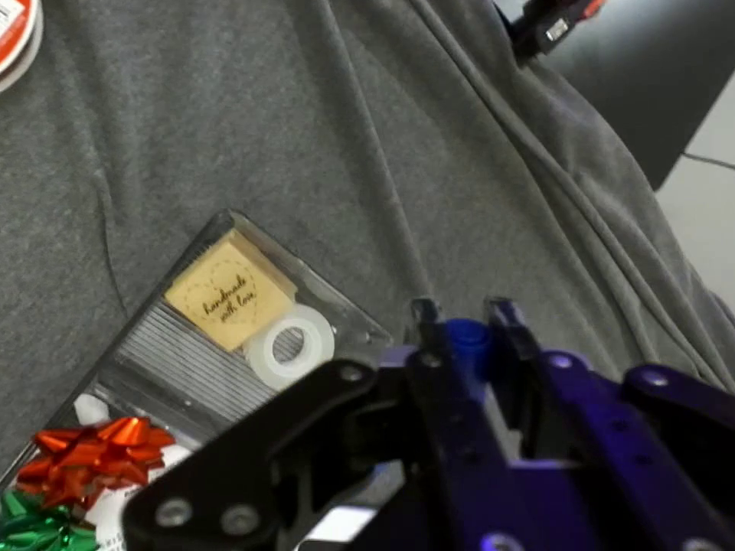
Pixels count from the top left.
<question>Give me the range from the camera to the point at (645, 349). [cm] Leave out the unit.</question>
<answer>47.0</answer>
<question>Estimate how far the point at (645, 349) lies from the point at (454, 448) in the physical scene. [cm] Leave out the unit.</question>
<answer>43.9</answer>
<question>Work out which of the point at (454, 448) and the point at (673, 252) is closer to the camera.</question>
<answer>point at (454, 448)</answer>
<question>How far does the camera sit from the point at (128, 310), in cm? Leave out the unit.</question>
<answer>31.1</answer>
<question>Let me know the depth of the point at (645, 242). [cm] Leave out the unit.</question>
<answer>45.9</answer>
